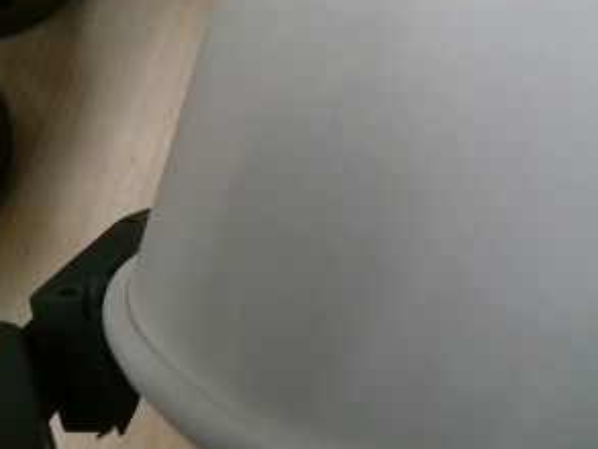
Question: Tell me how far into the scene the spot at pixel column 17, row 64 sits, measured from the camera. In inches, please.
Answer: ~7.2 inches.

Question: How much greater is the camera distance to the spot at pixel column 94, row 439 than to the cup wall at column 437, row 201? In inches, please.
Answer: ~4.2 inches.

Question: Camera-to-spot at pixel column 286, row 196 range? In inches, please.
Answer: ~2.2 inches.

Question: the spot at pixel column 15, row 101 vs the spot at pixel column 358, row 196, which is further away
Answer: The spot at pixel column 15, row 101.

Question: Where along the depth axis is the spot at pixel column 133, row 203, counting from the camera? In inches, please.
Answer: ~7.0 inches.

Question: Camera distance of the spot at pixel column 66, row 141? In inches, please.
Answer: ~7.0 inches.

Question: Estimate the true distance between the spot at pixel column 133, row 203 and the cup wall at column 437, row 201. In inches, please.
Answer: ~6.0 inches.

